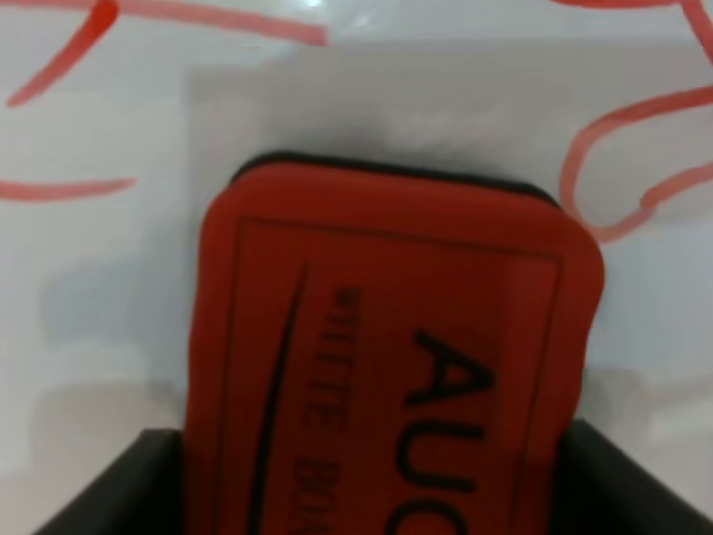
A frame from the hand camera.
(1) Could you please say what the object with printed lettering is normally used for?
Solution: It is normally used for wiping marker off a whiteboard.
(2) How far away from the viewer does the surface at (10, 157) sit?
Solution: Looks like 12.5 cm.
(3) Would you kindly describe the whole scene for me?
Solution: A red whiteboard eraser with dark lettering sits between two dark gripper fingers, in front of a shiny white surface. Several red marker strokes, some straight and some curved, are drawn on the surface around it. Soft shadows and reflections are also visible.
(4) How far is the surface at (455, 14) from me, looking through this camera?
Solution: Roughly 12.2 cm from the viewpoint.
(5) Depth to the long straight stroke seen at (191, 14), please.
Solution: That's 12.0 cm.
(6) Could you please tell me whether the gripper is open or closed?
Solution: Partly open, with an object between its fingers.
(7) How far from the camera would you say the surface at (350, 101) is?
Solution: Close to 12.5 cm.
